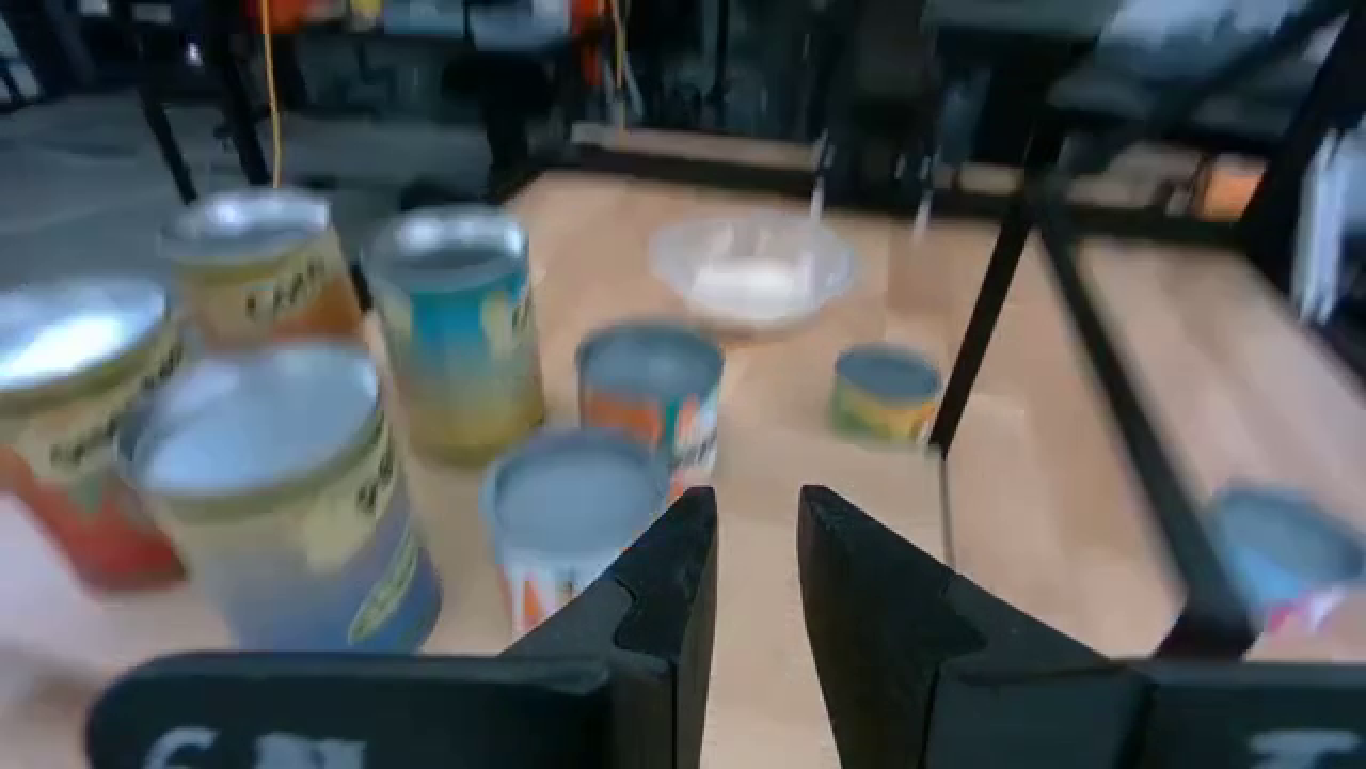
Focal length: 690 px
> The carrot can @ (92, 351) doesn't move. Which way, right or left, does the blue-and-yellow can @ (449, 274) need to travel in the image to reach it? Return JSON.
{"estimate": "left"}
> From the orange can @ (248, 244) to the carrot can @ (92, 351): what is the 3D move in camera-relative left/right, up/down and forward/back? Report lengths in cm. Positive means left and down and forward. Return JSON.
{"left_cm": 1, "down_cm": 5, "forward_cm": -7}
> Is the blue-and-yellow can @ (449, 274) thinner than 10 centimetres across? Return JSON.
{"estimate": true}
